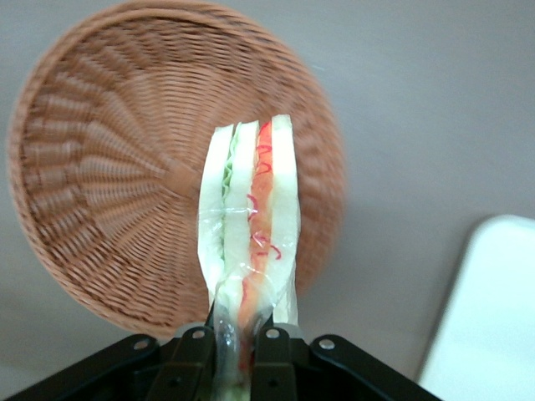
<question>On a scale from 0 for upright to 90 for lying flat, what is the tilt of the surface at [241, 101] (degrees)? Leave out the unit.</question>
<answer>87</answer>
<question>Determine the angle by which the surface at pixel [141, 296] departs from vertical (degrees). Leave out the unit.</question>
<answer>38</answer>
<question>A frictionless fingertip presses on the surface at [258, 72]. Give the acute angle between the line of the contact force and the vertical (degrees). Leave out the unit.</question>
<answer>66</answer>
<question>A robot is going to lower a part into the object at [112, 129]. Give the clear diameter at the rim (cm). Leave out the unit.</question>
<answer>26.9</answer>
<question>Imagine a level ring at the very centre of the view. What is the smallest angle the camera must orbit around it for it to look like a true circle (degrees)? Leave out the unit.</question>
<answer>11</answer>
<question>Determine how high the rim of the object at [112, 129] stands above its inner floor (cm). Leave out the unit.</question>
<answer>4.7</answer>
